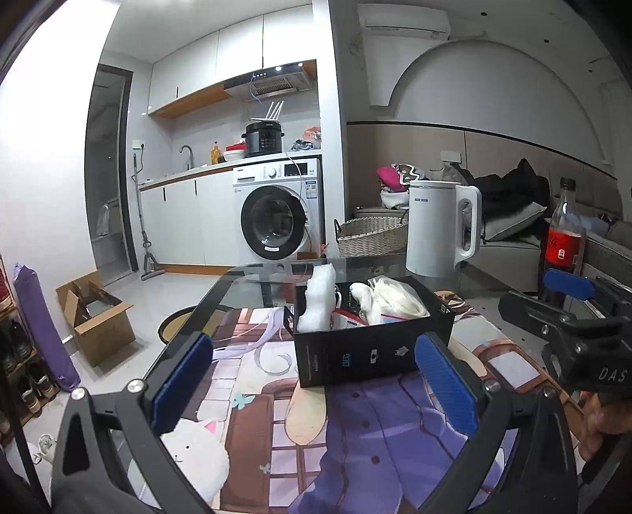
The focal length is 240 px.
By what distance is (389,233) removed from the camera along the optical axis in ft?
4.107

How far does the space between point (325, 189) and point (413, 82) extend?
4.482 feet

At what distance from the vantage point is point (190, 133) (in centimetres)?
210.0

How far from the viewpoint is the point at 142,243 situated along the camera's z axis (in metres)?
1.950

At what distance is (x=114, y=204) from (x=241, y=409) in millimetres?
2486

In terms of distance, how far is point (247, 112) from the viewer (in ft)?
6.343

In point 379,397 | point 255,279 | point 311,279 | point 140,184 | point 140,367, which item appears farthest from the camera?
point 140,184

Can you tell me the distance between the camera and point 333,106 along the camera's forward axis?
1305 mm

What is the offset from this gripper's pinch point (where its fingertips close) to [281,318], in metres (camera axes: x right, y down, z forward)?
(-0.055, 0.058, 0.265)

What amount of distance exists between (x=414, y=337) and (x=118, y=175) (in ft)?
8.511

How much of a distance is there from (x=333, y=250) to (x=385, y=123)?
1190 millimetres

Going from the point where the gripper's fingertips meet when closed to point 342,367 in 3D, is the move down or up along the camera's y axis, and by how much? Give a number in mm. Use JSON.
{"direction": "down", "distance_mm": 74}

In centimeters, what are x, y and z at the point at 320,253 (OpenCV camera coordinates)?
(3.7, -5.9, 155.8)

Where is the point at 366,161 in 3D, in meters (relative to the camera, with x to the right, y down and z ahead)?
(0.426, -0.834, 1.843)

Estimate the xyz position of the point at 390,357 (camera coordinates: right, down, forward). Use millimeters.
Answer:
(81, 102, 239)

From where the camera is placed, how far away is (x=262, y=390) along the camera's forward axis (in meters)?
0.239

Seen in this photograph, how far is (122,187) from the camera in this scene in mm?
1692

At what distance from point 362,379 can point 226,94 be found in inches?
98.18

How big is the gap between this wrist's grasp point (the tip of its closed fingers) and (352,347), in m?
0.117

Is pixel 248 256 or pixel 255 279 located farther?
pixel 248 256

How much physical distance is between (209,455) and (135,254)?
241.4 cm

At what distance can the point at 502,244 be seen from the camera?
1.140 meters

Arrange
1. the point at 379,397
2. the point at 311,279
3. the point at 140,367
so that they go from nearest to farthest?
the point at 379,397, the point at 311,279, the point at 140,367

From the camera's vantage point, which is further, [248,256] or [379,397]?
[248,256]

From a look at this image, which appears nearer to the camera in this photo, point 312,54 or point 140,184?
point 312,54

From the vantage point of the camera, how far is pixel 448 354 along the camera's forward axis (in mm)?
85

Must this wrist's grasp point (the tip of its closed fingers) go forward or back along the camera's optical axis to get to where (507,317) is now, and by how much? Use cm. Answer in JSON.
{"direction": "back", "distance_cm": 2.1}
